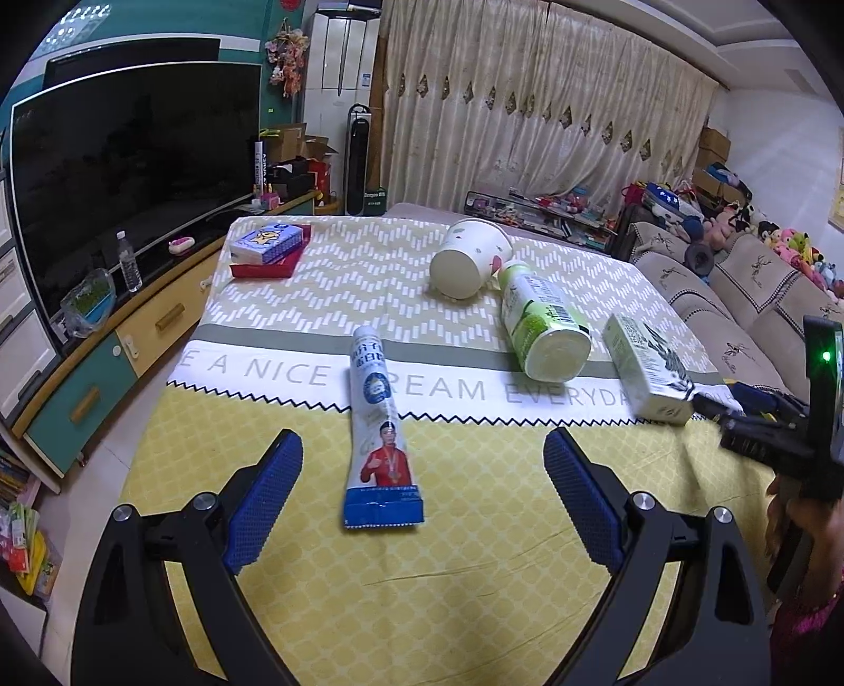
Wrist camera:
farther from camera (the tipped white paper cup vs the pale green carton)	tipped white paper cup
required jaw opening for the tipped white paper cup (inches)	2.5
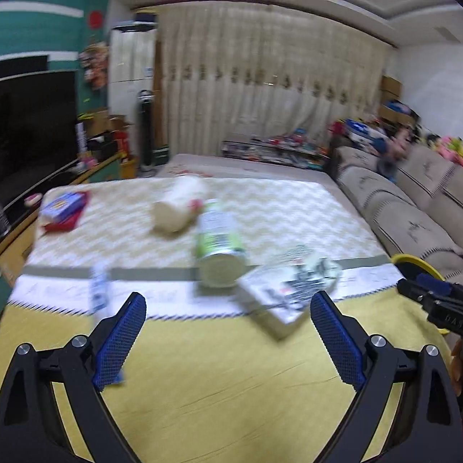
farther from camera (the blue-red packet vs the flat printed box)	blue-red packet
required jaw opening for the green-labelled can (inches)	2.0
